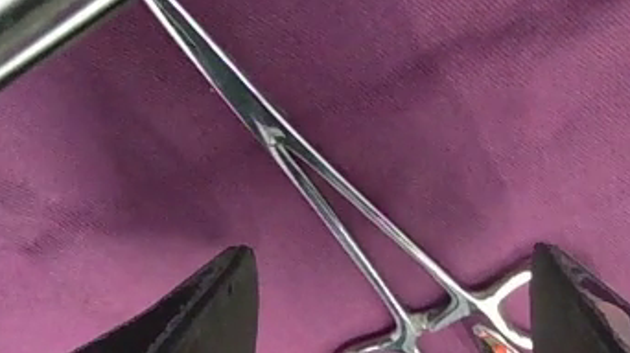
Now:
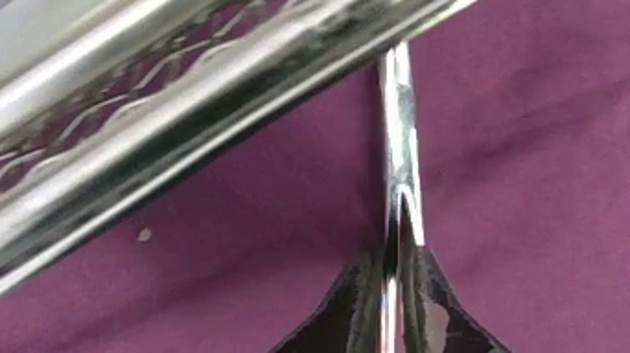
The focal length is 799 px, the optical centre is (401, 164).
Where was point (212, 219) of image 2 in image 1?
[288, 67]
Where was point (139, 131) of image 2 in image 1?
out of view
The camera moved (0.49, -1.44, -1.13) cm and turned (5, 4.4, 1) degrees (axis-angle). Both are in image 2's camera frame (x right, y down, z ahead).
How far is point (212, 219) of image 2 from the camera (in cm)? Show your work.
Match in image 1: (288, 67)
Lens distortion: small
With the camera's turn undone = (288, 67) rotated by (-5, -4.4, -1) degrees = (224, 139)
Parallax in y = 139 - 219 = -80 px
Pixels from centre = 139 - 164 = -25 px
Depth = (focal length * move down - pixels from centre * move ahead) / parallax = (799 * (-1.44) - (-25) * (-1.13)) / (-80) = (-1150.56 - 28.25) / (-80) = -1178.81 / (-80) = 14.7 cm
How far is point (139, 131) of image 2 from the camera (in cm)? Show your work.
Match in image 1: out of view, so can't triangulate
Depth ≈ 6.4 cm
